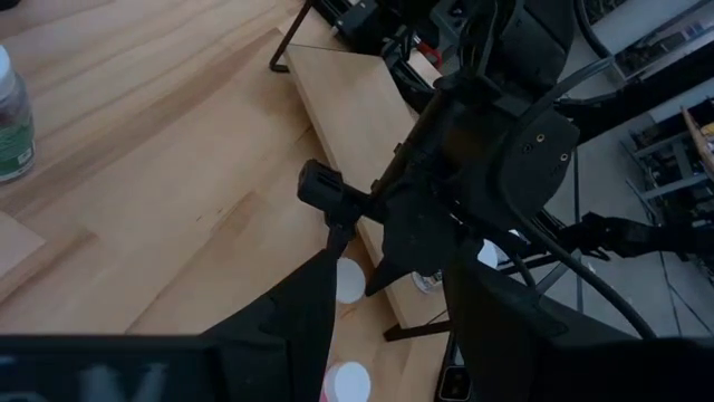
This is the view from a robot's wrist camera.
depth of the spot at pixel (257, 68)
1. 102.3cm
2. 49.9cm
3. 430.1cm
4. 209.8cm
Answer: 2.
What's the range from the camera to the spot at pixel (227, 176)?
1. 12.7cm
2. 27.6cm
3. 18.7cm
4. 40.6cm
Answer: 4.
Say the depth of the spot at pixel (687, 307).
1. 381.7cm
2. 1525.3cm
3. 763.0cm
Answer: 1.
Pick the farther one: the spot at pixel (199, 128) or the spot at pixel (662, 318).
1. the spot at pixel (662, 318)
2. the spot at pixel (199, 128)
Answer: 1.
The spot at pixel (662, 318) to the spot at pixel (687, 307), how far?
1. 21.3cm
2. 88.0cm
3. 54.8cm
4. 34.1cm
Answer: 2.
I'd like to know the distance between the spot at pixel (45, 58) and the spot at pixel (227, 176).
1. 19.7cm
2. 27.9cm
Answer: 1.
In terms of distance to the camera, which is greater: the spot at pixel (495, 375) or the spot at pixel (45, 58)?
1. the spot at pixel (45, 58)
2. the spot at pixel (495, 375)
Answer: 1.
